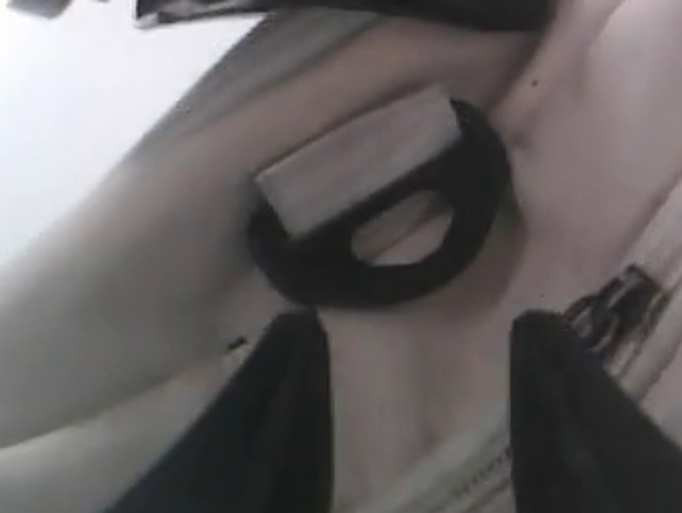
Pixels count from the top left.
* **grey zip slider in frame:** Yes.
